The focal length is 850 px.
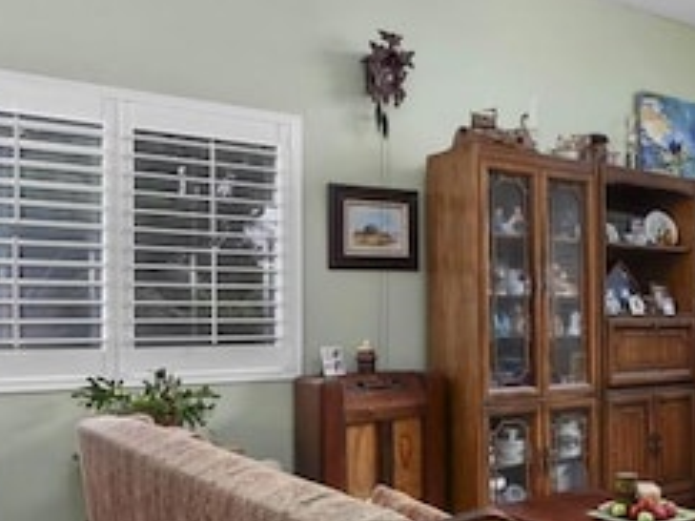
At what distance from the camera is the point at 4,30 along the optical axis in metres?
4.13

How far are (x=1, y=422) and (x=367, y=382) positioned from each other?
62.0 inches

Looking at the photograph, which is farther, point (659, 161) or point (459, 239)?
point (659, 161)

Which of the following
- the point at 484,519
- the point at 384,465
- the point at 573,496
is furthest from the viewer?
the point at 384,465

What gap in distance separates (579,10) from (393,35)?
1.51m

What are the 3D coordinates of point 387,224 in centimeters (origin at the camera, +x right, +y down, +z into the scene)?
(24, -19, 477)

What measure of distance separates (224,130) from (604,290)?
2227 mm

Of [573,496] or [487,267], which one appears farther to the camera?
[487,267]

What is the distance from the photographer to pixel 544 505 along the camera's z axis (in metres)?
3.45

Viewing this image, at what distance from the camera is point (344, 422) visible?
419 cm

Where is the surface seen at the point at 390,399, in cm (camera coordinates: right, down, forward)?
(23, 71, 435)

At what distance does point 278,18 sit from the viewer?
4.63 m

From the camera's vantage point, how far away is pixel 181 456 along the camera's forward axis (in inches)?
89.6

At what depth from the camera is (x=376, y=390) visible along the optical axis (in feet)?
14.3

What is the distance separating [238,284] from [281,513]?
290 cm

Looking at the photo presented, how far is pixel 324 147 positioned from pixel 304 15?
674 mm

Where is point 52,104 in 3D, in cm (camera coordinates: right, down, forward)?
(-122, -66, 417)

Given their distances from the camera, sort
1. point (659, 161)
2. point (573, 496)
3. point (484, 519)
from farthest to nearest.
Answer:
point (659, 161) > point (573, 496) > point (484, 519)

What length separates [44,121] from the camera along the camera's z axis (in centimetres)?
416

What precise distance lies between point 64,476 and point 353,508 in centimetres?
295

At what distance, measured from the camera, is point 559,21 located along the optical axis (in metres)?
5.41

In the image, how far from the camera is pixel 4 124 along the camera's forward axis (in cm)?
410
